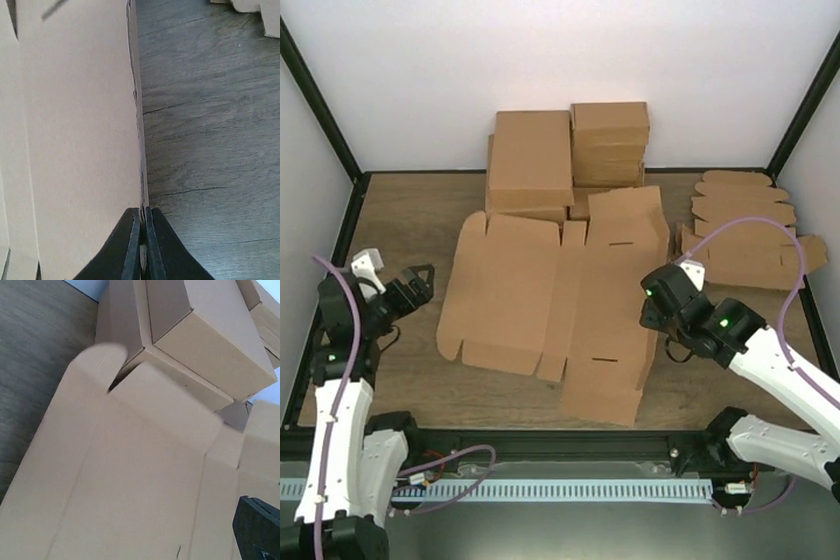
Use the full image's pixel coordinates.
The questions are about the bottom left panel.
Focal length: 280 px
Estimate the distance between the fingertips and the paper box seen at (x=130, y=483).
Something like 22.0 cm.
